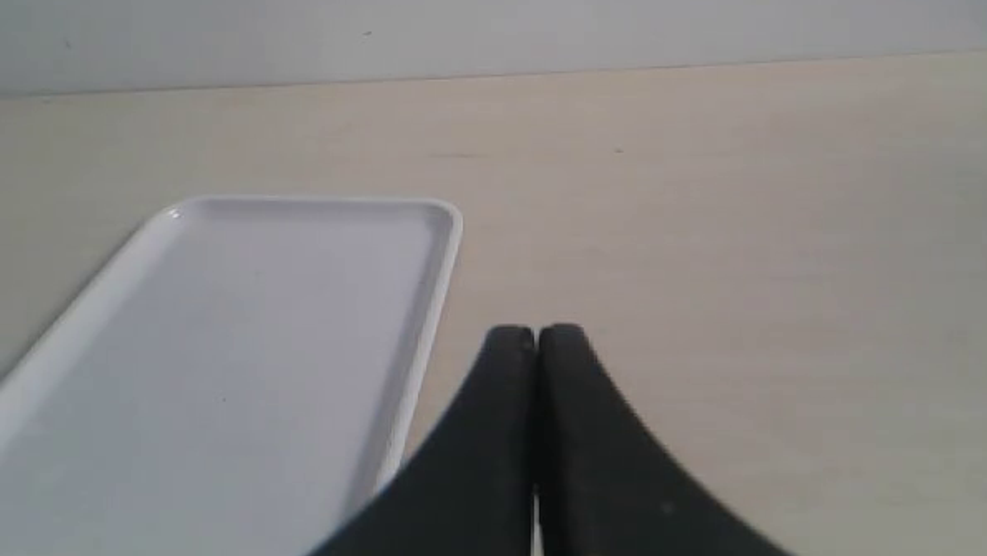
(1) What distance is the white tray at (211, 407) from the robot's fingertips in cm?
Solution: 30.8 centimetres
